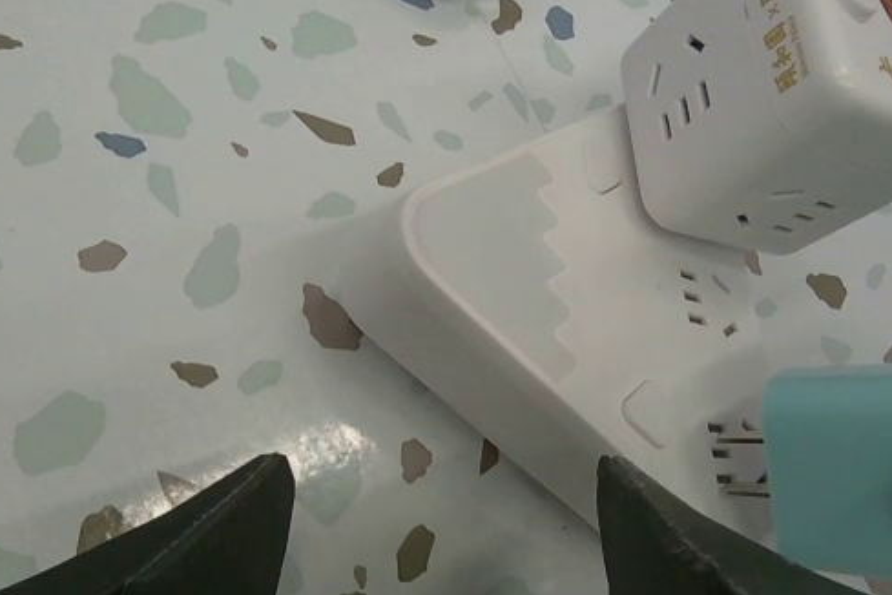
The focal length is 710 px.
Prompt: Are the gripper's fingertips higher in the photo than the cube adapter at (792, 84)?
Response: No.

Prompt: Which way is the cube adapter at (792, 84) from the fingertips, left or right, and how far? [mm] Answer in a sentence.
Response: The left/right displacement of the cube adapter at (792, 84) relative to the tool tip is 70mm to the right.

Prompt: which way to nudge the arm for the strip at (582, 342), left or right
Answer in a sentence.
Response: In this image, the strip at (582, 342) sits on the gripper's right.

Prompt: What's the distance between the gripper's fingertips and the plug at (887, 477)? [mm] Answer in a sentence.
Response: The plug at (887, 477) is located 86mm from the end effector's fingertips.

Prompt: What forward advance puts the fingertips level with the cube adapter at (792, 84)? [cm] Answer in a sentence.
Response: To be level with the cube adapter at (792, 84), the gripper must still advance 5.2cm.

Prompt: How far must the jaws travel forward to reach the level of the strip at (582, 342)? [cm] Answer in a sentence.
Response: To be level with the strip at (582, 342), the gripper must still advance 2.7cm.

